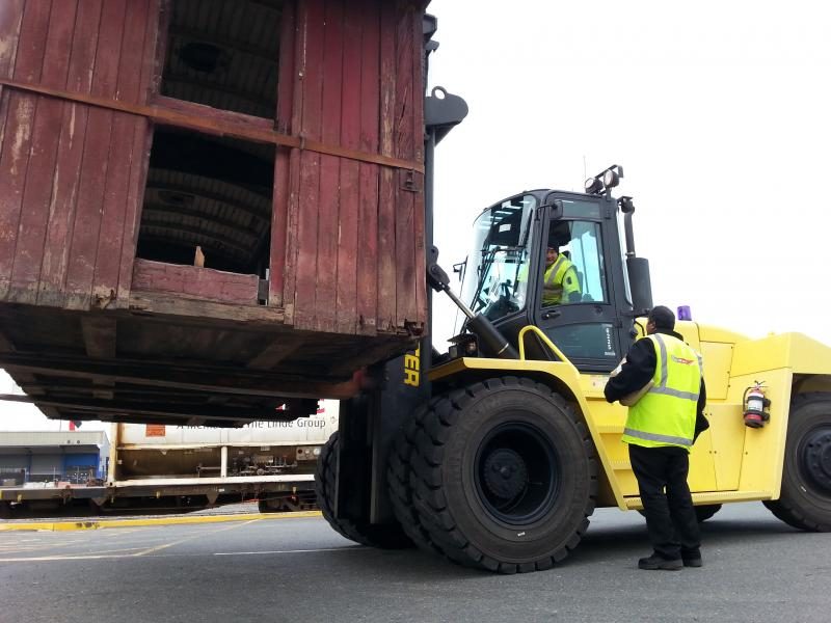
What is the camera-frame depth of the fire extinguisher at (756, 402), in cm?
575.4
